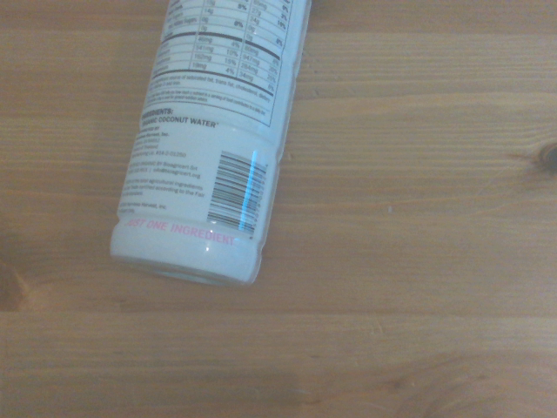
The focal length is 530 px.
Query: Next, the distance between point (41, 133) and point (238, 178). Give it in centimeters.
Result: approximately 10.9 centimeters
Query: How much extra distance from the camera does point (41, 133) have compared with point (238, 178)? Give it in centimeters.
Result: approximately 4.0 centimeters
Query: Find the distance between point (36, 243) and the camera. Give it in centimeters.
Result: approximately 24.8 centimeters
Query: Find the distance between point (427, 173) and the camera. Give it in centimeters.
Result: approximately 25.1 centimeters
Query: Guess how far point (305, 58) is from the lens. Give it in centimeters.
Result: approximately 26.3 centimeters
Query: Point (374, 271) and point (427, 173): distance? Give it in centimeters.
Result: approximately 5.3 centimeters
